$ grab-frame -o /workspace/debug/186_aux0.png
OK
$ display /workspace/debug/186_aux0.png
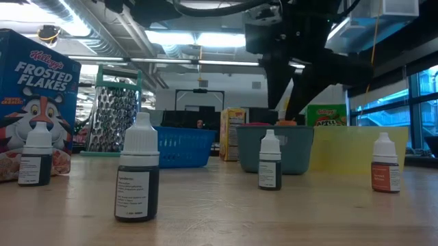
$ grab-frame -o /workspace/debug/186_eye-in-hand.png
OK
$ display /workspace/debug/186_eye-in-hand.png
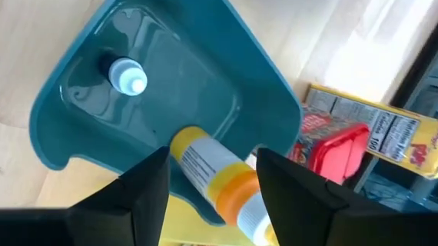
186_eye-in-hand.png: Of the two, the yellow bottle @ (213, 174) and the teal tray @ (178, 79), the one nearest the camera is the yellow bottle.
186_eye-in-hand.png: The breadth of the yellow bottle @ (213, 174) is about 3.3cm.
